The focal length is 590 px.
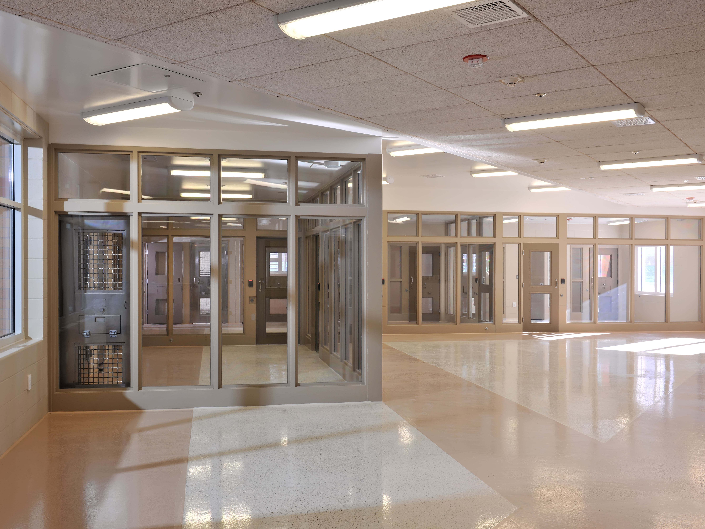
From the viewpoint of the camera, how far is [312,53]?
353 cm

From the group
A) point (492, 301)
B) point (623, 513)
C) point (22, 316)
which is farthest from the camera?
point (492, 301)

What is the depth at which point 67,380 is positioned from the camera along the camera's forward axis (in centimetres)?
612

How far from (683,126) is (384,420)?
3887 mm

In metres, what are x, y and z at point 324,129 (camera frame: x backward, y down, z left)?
(-6.01, -1.38, 0.28)

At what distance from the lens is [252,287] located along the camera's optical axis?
7582mm

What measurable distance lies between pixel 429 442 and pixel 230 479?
1.76 meters

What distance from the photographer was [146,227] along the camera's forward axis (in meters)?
6.34

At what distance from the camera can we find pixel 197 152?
6.26m

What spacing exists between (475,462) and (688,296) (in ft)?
39.4

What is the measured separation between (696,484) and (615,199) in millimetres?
8763

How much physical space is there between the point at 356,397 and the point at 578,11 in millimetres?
4667

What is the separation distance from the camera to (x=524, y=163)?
7.60 metres

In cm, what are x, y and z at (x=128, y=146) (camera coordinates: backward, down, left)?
(-615, -124, 235)

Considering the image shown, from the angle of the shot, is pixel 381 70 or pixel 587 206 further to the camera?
pixel 587 206

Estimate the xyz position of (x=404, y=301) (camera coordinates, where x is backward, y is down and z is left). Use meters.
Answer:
(-12.94, 0.81, -1.15)

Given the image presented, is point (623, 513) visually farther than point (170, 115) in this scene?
No

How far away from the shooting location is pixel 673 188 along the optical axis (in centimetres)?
985

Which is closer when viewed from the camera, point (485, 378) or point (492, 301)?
point (485, 378)

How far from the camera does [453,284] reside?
43.0 feet

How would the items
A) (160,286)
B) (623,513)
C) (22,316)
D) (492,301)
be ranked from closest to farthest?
(623,513) < (22,316) < (160,286) < (492,301)

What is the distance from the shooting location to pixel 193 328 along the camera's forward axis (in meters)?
6.92

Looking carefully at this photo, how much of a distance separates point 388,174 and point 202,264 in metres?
5.01
